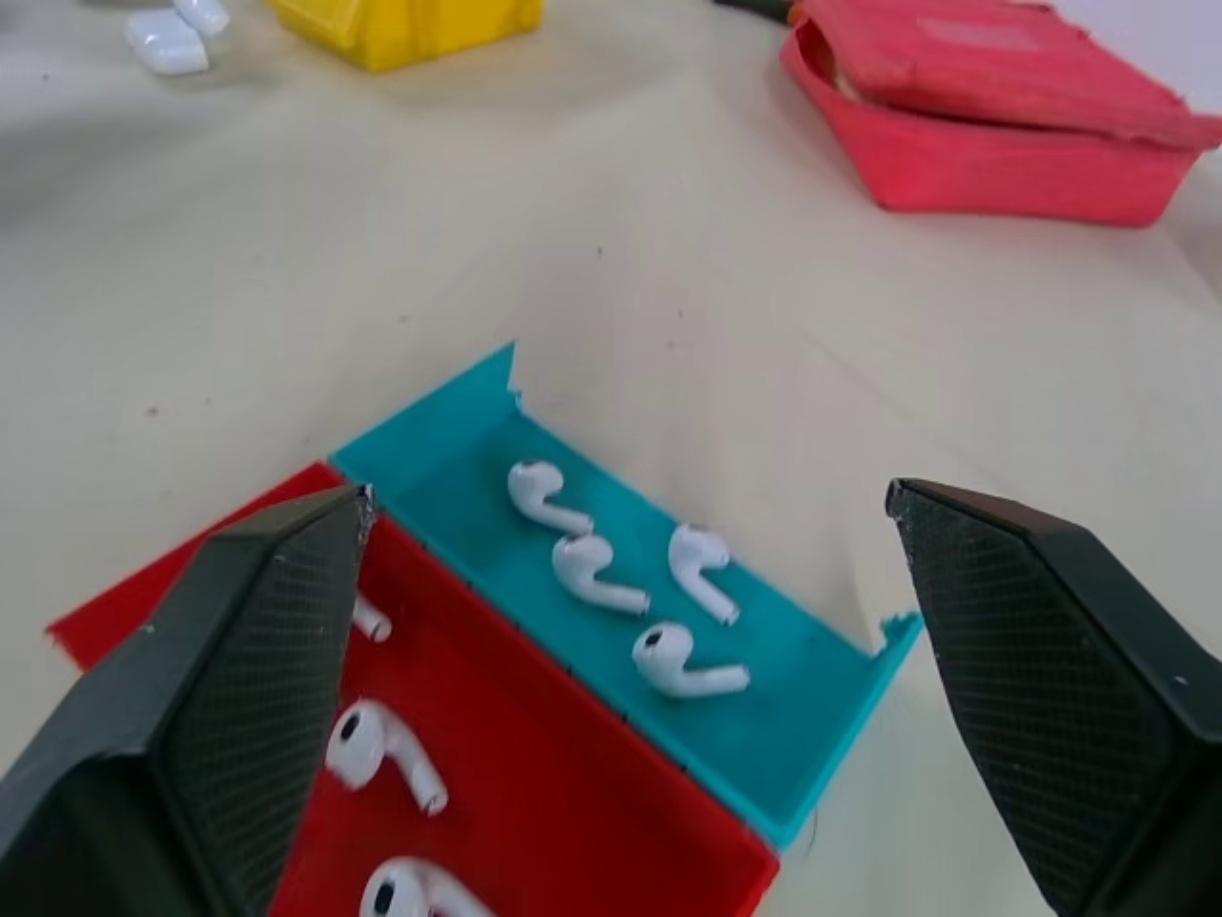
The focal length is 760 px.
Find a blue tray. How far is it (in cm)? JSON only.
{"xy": [461, 447], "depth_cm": 24.4}
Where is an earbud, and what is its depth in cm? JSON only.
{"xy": [663, 648], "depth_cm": 18.6}
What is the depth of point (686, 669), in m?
0.197
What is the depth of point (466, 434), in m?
0.243
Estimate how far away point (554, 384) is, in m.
0.279
